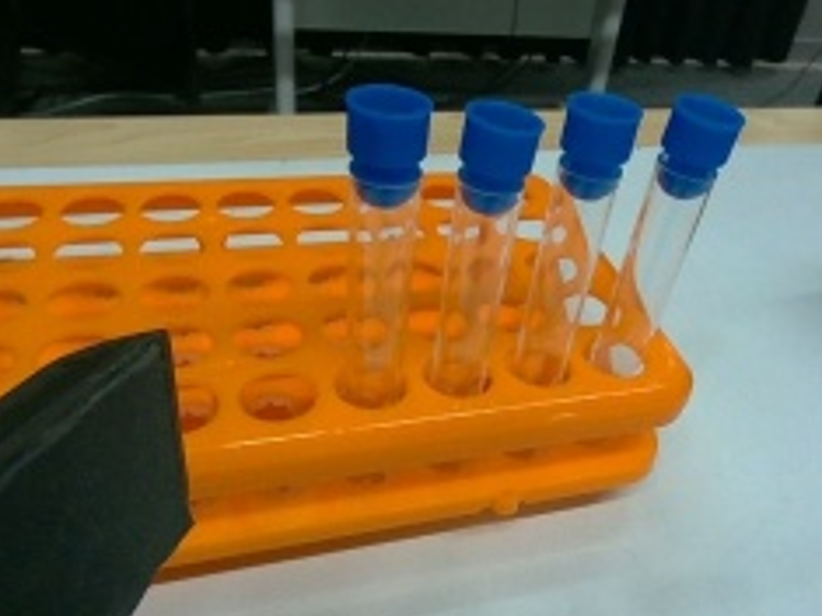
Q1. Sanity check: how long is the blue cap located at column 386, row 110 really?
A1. 23 mm

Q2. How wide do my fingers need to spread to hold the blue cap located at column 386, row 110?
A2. 15 mm

